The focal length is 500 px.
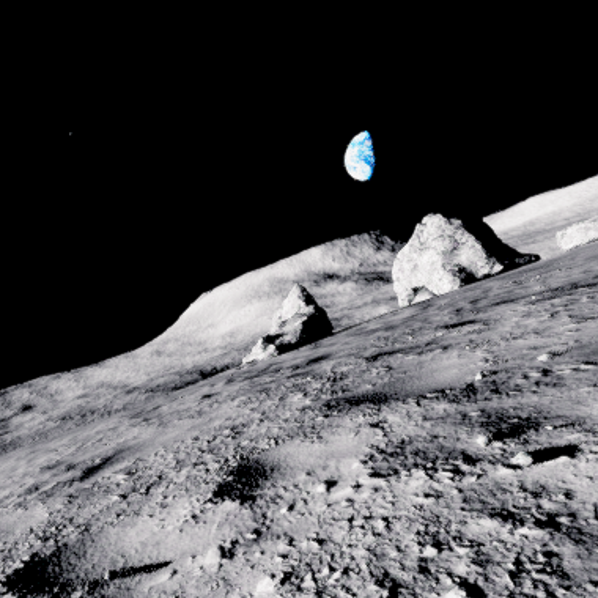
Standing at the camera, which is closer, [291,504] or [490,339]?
[291,504]

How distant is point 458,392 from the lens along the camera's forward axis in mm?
2747

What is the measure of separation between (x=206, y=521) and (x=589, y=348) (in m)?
2.15

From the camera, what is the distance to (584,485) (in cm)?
143

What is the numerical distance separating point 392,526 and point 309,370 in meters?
4.89

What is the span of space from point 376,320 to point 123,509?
46.8 feet

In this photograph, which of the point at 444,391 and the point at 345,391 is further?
the point at 345,391

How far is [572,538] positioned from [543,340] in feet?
7.94

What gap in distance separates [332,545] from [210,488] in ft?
3.77

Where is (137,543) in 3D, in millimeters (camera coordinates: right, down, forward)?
(-706, 1077, 2022)

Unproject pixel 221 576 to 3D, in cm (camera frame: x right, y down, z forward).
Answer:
(-25, 90, 151)

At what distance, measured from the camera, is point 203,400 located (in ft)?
24.7

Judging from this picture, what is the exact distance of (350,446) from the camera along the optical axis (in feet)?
7.98

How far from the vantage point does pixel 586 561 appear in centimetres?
111

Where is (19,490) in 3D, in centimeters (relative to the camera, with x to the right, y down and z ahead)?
(-276, 190, 449)

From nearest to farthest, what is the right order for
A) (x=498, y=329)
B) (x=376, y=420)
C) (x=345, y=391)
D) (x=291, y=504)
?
(x=291, y=504)
(x=376, y=420)
(x=345, y=391)
(x=498, y=329)

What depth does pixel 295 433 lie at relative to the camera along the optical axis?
3029mm

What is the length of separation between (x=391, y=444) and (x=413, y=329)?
5.13 m

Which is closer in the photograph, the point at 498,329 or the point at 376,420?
the point at 376,420

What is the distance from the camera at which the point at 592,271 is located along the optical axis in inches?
277

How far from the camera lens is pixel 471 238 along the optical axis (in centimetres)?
3309

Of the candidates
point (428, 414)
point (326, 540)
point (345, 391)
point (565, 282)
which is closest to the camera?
point (326, 540)

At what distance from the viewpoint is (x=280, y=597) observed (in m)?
1.30
